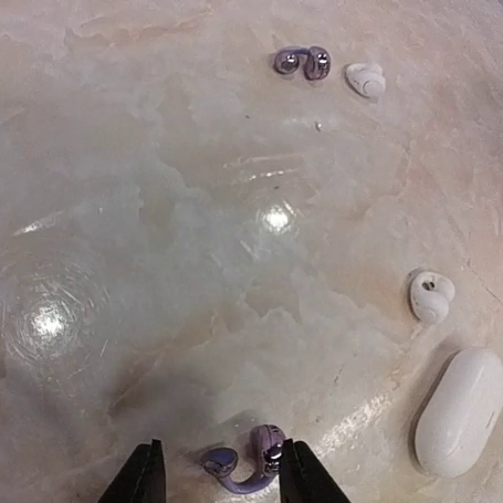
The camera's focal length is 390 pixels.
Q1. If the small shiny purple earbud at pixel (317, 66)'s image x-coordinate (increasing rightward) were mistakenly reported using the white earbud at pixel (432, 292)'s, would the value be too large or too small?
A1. too large

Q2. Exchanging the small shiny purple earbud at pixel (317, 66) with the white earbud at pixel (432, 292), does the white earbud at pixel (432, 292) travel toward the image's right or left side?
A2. left

